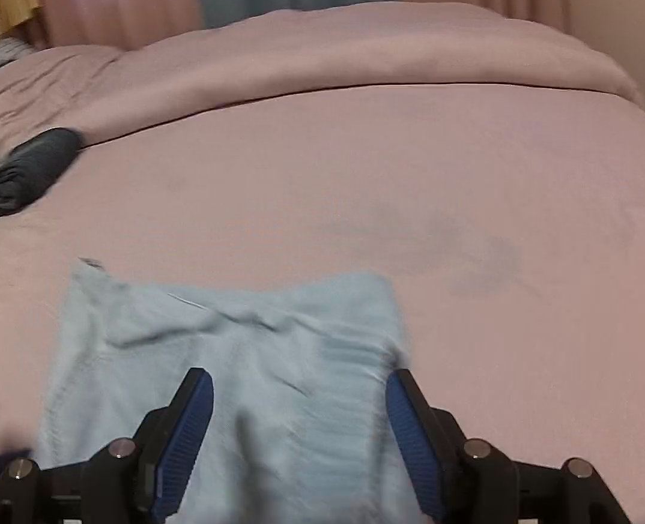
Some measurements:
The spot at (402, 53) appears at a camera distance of 22.4 inches.
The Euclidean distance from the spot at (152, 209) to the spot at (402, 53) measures 19.4 inches.
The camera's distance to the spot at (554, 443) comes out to 6.0 inches.
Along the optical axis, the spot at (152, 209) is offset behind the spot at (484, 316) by 6.9 inches.
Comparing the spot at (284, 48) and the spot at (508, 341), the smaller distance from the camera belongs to the spot at (508, 341).
